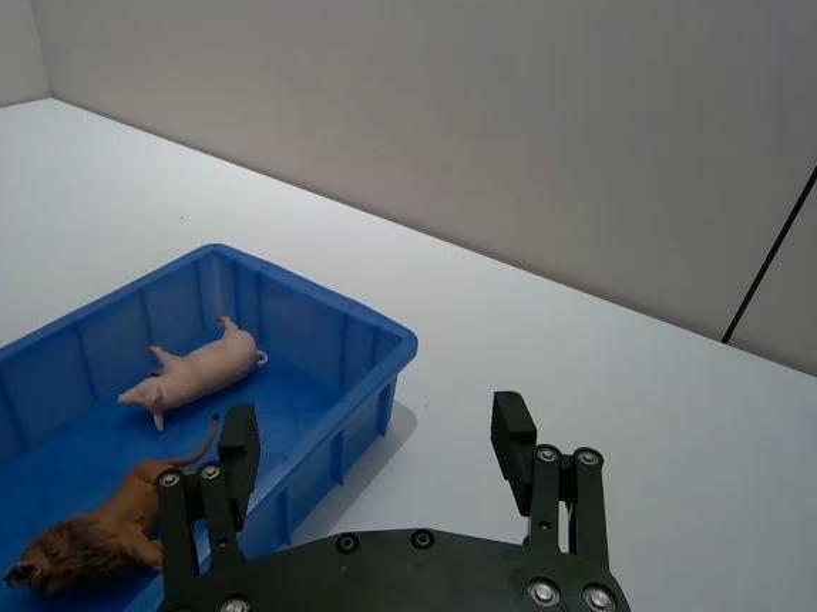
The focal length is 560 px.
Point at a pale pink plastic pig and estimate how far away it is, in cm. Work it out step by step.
Location: (188, 377)
Opposite edges: (133, 403), (244, 331)
Apparent size = sqrt((244 - 133)^2 + (403 - 331)^2) = 132 px
Real size ≈ 8.5 cm
Depth = focal length * real size / apparent size = 560 * 8.5 / 132 = 36.1 cm
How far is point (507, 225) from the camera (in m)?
0.55
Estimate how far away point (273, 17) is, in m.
0.59
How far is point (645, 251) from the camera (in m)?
0.48
